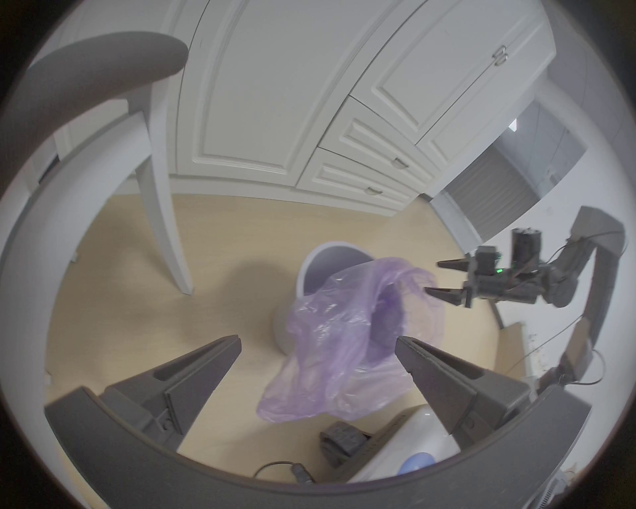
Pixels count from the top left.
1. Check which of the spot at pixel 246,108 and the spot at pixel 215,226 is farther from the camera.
the spot at pixel 215,226
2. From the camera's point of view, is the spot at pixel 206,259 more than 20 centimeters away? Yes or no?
yes
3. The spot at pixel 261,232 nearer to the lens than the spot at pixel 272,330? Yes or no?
no
